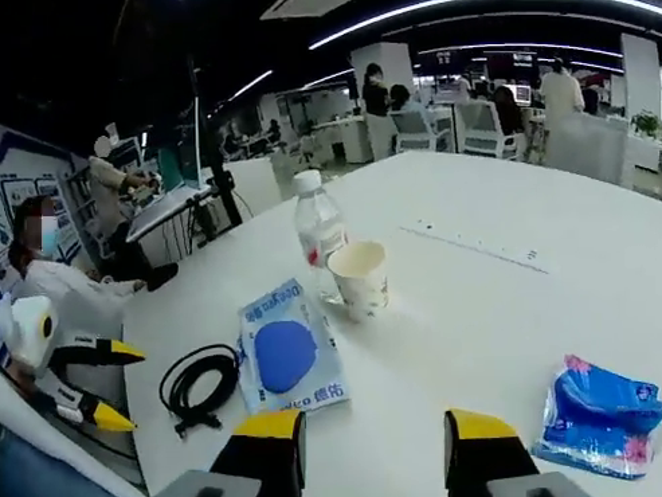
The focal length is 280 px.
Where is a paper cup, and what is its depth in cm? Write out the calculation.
Location: (359, 267)
Edge pixels: (350, 243), (378, 310)
Apparent size = √((378 − 350)² + (310 − 243)²) = 73 px
Physical size ≈ 8.8 cm
Depth = focal length × physical size / apparent size = 280 × 8.8 / 73 = 33.8 cm
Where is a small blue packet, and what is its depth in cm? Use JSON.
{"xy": [288, 347], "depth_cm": 32.1}
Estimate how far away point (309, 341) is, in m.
0.322
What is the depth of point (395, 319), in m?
0.344
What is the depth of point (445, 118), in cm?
279.6
